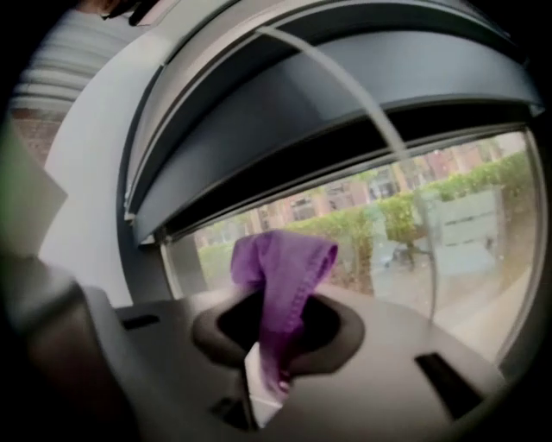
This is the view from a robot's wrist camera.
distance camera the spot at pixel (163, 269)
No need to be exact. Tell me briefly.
Close to 275 mm.
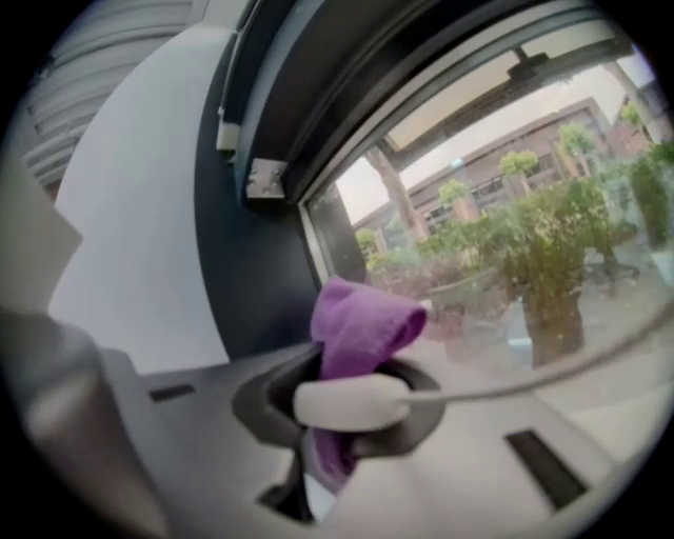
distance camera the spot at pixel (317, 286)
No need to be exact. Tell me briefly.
Close to 172 mm.
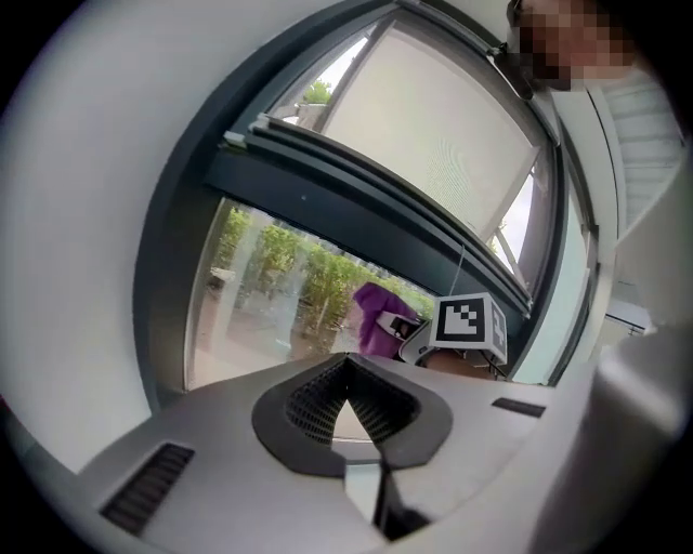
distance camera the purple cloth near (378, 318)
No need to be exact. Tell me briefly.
Close to 297 mm.
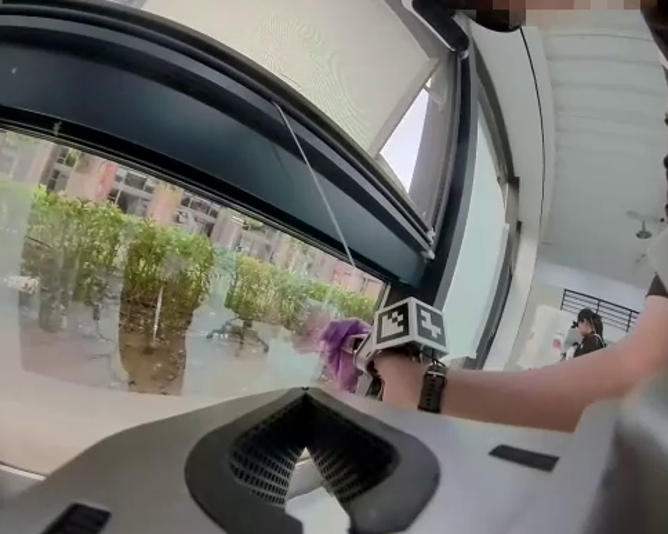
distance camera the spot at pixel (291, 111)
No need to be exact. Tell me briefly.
Close to 189 mm.
